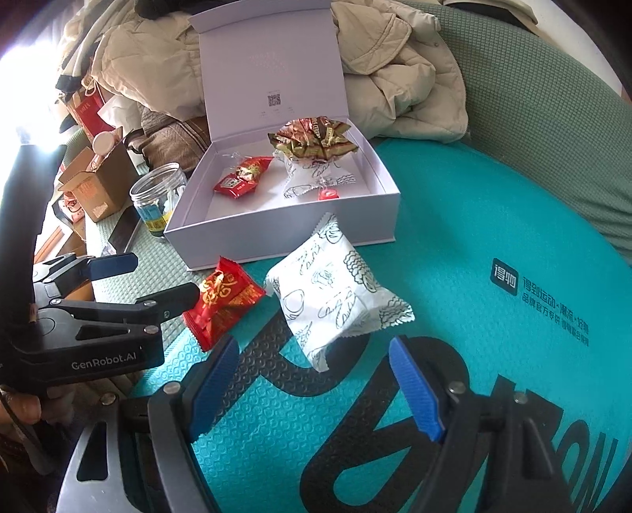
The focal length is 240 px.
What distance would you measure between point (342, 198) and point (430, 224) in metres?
0.126

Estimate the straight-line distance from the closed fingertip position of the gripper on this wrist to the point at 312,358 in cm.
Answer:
4.4

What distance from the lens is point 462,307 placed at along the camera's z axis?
19.2 cm

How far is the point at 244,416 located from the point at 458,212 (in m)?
0.321

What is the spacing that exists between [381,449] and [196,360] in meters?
0.166

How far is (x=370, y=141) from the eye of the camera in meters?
0.379

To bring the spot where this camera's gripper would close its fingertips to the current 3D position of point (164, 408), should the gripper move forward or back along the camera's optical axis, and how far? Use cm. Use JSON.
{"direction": "back", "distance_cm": 7.0}

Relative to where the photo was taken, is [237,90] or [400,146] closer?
[237,90]

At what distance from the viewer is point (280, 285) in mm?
189

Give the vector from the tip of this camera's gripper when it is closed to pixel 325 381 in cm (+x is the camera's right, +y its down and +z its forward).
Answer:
(0.8, 4.6, 4.3)

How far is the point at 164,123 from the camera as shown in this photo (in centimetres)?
35.2

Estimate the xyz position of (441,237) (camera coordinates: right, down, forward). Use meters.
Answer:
(0.143, -0.040, 0.241)

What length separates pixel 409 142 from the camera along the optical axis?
14.74 inches

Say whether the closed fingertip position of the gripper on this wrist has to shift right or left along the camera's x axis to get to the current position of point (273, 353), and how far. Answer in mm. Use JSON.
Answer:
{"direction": "left", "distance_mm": 33}

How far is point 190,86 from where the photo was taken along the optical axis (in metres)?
0.267

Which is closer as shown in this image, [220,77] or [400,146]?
[220,77]

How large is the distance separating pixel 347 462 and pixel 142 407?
0.142 meters

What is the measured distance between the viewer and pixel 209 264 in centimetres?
23.9

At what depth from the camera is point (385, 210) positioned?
0.682ft

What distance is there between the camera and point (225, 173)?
0.355 m

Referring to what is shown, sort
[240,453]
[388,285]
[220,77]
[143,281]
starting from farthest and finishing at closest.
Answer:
[220,77]
[143,281]
[388,285]
[240,453]

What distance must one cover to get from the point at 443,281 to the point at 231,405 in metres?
0.218

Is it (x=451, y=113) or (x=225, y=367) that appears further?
(x=451, y=113)

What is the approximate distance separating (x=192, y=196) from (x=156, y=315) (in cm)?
20.3

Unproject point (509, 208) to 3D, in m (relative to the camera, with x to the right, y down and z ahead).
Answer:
(0.292, -0.097, 0.265)

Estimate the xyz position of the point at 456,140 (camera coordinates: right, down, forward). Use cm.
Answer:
(29.8, -27.6, 38.5)

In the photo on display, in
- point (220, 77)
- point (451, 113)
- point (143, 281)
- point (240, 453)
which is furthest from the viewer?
point (451, 113)
